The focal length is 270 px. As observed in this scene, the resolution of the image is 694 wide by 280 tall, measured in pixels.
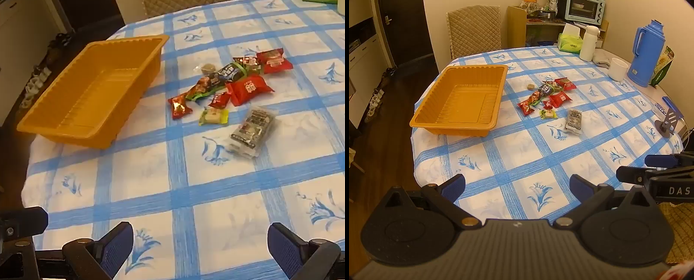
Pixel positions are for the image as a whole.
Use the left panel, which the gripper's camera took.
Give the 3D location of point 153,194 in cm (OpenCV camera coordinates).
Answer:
(-2.5, 7.0, 35.6)

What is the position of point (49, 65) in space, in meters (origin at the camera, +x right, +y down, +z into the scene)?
(-1.290, -0.791, 2.644)

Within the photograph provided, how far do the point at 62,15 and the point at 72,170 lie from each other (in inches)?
124.00

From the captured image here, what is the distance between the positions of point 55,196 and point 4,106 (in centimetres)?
207.0

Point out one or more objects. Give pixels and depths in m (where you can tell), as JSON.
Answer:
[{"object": "grey-clear packet", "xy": [252, 128]}, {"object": "empty orange plastic tray", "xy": [148, 46], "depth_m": 0.534}]

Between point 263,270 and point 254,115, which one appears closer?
point 263,270

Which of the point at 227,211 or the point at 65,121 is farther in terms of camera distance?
the point at 65,121

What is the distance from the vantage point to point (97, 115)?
50.9 centimetres

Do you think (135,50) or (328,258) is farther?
(135,50)

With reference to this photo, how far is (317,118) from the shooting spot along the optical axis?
1.183ft

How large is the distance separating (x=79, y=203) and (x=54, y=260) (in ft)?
1.048

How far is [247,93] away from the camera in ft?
1.359

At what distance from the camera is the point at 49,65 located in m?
2.656

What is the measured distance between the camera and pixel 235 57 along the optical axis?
0.514m

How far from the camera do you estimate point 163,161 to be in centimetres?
38.8

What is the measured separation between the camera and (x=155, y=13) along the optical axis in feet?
4.235

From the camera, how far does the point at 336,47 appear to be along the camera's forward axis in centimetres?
46.2

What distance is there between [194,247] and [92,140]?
219 mm
